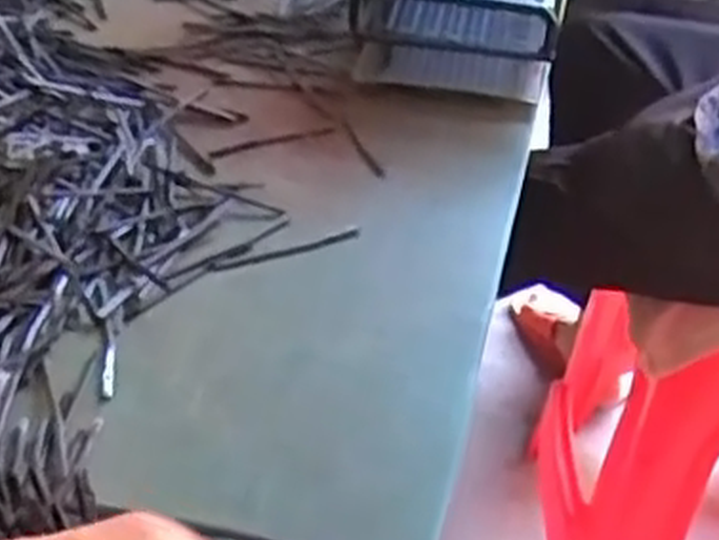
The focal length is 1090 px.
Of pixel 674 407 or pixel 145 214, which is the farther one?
pixel 674 407

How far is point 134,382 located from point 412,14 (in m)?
0.383

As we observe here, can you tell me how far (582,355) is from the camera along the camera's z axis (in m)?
1.405

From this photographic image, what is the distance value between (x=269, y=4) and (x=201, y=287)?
400 millimetres

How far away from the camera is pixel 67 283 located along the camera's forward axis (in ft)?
2.025

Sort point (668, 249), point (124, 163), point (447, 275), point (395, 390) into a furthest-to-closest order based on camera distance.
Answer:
point (668, 249) → point (124, 163) → point (447, 275) → point (395, 390)

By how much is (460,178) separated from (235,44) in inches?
10.10

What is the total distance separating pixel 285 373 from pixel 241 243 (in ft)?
0.372

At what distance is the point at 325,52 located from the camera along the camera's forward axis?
0.877m

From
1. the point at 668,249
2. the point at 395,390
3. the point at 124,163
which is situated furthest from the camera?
the point at 668,249

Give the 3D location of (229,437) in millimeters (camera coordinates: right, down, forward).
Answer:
(-64, 84, 546)

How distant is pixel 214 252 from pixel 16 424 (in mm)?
164

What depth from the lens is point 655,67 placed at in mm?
1190

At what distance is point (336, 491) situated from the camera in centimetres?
53.2

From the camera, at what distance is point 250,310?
0.618 metres

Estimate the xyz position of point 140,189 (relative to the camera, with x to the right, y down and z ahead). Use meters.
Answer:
(-0.135, -0.049, 0.689)

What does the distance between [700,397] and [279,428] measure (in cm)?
50.4

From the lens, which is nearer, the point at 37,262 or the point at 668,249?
the point at 37,262

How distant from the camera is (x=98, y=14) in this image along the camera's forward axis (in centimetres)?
92.9

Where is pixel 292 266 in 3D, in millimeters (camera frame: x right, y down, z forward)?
(-39, -2, 658)

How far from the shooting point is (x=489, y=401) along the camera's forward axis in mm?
1528

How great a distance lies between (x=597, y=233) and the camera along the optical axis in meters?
0.898

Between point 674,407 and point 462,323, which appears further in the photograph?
point 674,407
